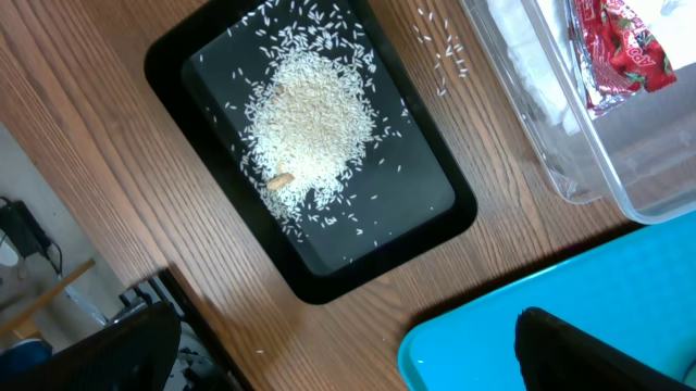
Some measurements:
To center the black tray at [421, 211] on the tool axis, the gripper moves 7.0 cm right and 9.3 cm down.
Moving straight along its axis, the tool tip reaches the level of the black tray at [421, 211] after 23.5 cm.
